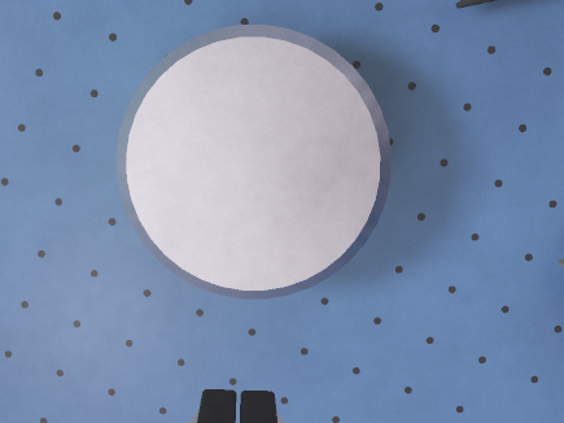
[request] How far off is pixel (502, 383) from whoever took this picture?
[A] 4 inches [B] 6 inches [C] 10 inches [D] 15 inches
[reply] C
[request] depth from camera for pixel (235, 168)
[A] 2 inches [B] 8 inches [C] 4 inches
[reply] B
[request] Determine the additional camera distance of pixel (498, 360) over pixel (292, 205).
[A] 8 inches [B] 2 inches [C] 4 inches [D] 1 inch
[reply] B
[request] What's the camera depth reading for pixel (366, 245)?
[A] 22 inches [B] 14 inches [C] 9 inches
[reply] C
